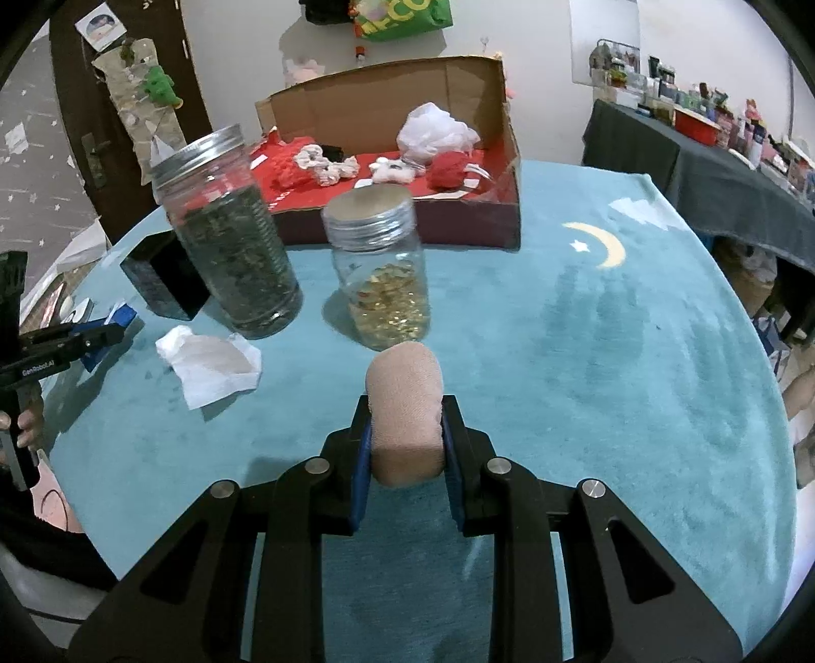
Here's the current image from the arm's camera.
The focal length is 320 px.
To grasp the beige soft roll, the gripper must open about 2.4 cm.
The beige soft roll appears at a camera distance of 10.4 cm.
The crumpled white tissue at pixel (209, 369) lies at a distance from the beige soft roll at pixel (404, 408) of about 11.7 cm.
